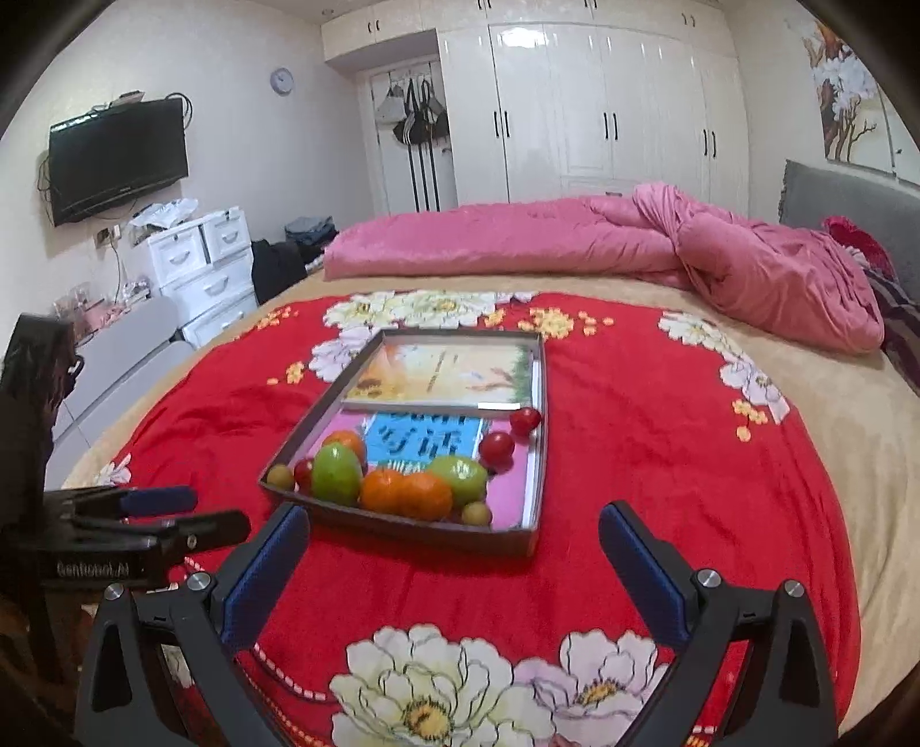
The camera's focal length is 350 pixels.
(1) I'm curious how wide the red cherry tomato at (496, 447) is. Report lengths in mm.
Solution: 30 mm.
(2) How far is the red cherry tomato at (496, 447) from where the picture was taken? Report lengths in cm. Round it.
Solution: 29 cm.
